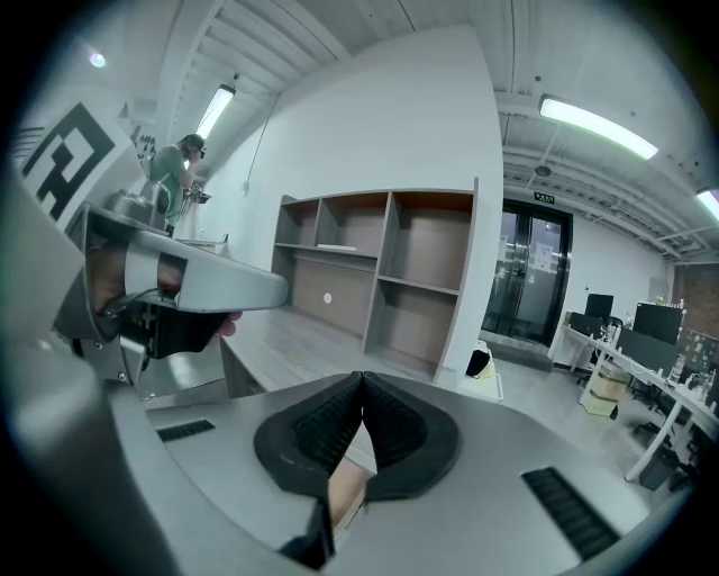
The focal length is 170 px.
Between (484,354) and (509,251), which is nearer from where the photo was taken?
(484,354)

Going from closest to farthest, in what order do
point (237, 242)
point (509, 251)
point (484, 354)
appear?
1. point (484, 354)
2. point (237, 242)
3. point (509, 251)

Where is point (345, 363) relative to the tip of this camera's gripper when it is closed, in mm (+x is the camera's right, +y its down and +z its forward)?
(-44, 178, 389)

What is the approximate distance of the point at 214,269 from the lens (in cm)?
7.3

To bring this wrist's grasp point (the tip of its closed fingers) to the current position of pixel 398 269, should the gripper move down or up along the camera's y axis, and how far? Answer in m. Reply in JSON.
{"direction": "up", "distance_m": 0.125}

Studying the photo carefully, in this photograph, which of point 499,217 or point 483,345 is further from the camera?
point 483,345

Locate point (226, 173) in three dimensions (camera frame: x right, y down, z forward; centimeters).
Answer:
(-188.7, -159.6, 172.0)

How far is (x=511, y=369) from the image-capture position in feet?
6.437

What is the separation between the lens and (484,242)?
0.474 metres

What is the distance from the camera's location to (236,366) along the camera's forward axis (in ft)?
2.327

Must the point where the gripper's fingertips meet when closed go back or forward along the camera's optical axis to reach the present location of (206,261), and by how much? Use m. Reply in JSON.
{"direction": "back", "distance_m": 0.038}

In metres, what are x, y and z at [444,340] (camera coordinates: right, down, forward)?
(0.288, 0.181, 0.549)

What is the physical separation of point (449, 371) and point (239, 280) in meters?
0.651

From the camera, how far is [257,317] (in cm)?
69.0

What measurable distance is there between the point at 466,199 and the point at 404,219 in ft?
0.770

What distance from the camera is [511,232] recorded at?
2.414 meters

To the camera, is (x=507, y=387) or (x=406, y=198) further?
(x=507, y=387)

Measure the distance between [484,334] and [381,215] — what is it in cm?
320.7

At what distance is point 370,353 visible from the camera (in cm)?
58.4

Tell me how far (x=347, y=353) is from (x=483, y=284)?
508 mm

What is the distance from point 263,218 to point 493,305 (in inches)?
142.93

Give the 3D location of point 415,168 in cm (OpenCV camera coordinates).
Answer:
(20.7, -47.1, 56.9)

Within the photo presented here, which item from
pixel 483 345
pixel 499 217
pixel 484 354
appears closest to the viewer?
pixel 499 217

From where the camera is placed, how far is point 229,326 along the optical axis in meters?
0.125

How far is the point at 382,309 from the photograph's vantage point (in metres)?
0.634

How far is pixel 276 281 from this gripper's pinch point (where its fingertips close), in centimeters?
7.9

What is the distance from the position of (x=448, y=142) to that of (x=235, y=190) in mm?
2057
